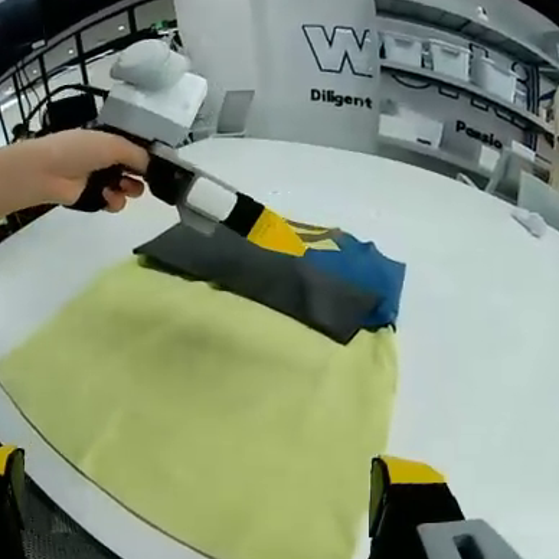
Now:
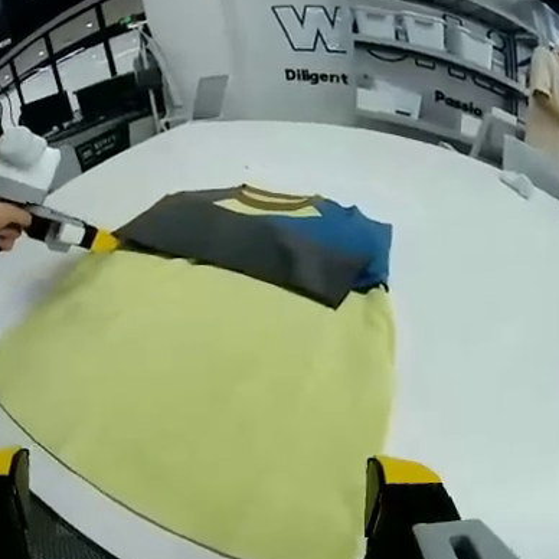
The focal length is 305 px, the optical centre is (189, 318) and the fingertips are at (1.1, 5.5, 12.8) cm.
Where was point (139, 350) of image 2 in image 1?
[157, 368]
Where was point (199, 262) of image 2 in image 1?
[219, 287]
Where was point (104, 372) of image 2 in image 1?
[123, 386]
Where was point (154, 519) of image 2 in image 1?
[166, 530]
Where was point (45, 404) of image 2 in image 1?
[64, 412]
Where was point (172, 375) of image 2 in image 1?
[187, 395]
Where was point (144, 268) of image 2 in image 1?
[166, 288]
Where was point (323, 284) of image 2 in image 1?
[335, 319]
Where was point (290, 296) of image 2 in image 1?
[303, 328]
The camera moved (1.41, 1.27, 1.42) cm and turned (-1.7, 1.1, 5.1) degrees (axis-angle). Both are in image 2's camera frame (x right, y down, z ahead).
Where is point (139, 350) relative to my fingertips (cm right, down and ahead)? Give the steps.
In image 1: (157, 368)
Lens distortion: too large to triangulate
Estimated depth ~ 25.5 cm
Right of the camera = (x - centre x) * depth / focal length = (139 - 189) * 25.5 / 305 = -4.2 cm
Down from the camera = (y - centre y) * depth / focal length = (350 - 318) * 25.5 / 305 = 2.7 cm
From the fingertips = (right, down, depth) - fingertips = (-4.2, 2.7, 25.5) - (1.1, 5.5, 12.8) = (-5.3, -2.8, 12.7) cm
Would the fingertips close on that exact spot? no
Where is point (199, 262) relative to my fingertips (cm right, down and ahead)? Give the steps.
In image 1: (219, 287)
Lens distortion: small
Corrected for the turn = (219, 287) rotated by (1.7, -1.1, -5.1) degrees = (210, 276)
Shift in y = 276 - 262 = 14 px
Pixels from centre = 276 - 318 = -42 px
Depth = (focal length * move down - pixels from centre * move ahead) / shift = (305 * 1.27 - (-42) * 1.42) / 14 = (387.35 - (-59.64)) / 14 = 446.99 / 14 = 31.9 cm
Right of the camera = (x - centre x) * depth / focal length = (199 - 189) * 31.9 / 305 = 1.0 cm
Down from the camera = (y - centre y) * depth / focal length = (262 - 318) * 31.9 / 305 = -5.9 cm
From the fingertips = (right, down, depth) - fingertips = (1.0, -5.9, 31.9) - (1.1, 5.5, 12.8) = (-0.1, -11.4, 19.1) cm
Would the fingertips close on that exact spot? no
